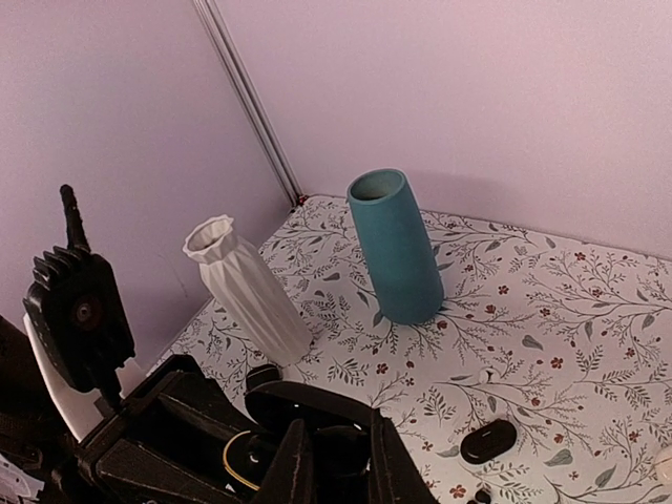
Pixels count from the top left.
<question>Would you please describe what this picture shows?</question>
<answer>A black robotic gripper reaches over a white surface with a floral pattern, where a white ribbed vase, a teal vase and a few small dark objects are placed near a pale wall.</answer>
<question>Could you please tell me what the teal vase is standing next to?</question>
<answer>The teal vase is standing next to a white ribbed vase.</answer>
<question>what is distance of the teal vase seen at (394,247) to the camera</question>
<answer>~415 mm</answer>
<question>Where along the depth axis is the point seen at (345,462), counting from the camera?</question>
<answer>~81 mm</answer>
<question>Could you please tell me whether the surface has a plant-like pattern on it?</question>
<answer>Yes, it does.</answer>
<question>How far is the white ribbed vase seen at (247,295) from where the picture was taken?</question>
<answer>~421 mm</answer>
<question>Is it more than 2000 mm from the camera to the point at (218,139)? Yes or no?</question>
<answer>no</answer>
